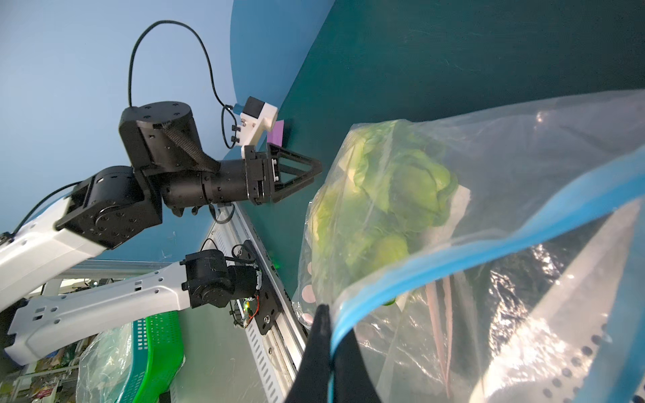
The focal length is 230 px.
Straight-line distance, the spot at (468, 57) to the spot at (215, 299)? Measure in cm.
53.7 cm
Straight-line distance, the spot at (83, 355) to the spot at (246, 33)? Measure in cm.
97.0 cm
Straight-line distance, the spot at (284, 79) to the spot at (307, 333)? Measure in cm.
59.2 cm
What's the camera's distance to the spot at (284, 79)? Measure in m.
0.645 m
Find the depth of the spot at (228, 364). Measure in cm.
50.5 cm
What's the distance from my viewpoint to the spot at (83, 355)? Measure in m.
0.667 m
